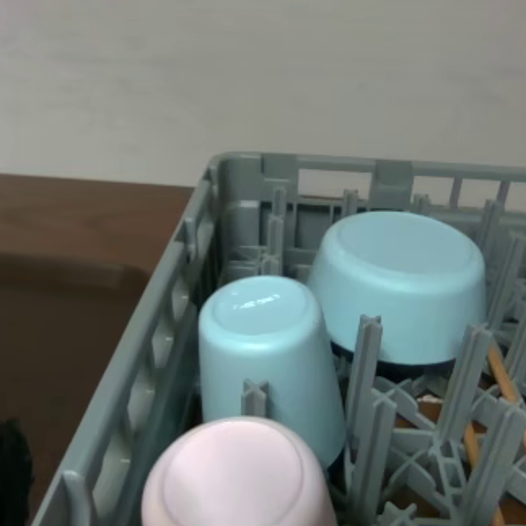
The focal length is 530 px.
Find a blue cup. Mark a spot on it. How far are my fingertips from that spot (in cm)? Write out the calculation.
Where the fingertips would meet: pixel (274, 462), depth: about 9.5 cm
Blue cup: pixel (264, 333), depth: about 22.4 cm
Ahead = object depth - fingertip depth = 22.4 - 9.5 = 12.9 cm
Right of the fingertips: about -0.4 cm
Down from the fingertips: about -0.7 cm
Straight-line distance = sqrt(ahead^2 + right^2 + down^2) = sqrt(12.9^2 + (-0.4)^2 + (-0.7)^2) = 12.9 cm
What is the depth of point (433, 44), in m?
0.527
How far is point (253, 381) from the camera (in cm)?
22.4
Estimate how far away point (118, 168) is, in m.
0.624
